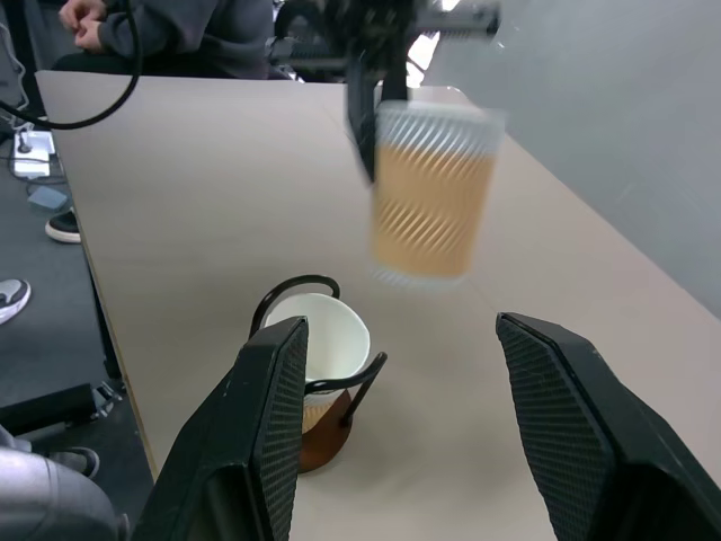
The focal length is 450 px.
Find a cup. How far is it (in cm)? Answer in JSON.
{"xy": [436, 151], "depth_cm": 21.5}
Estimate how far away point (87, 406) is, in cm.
92.8
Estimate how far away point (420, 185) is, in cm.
22.4
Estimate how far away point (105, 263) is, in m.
0.42
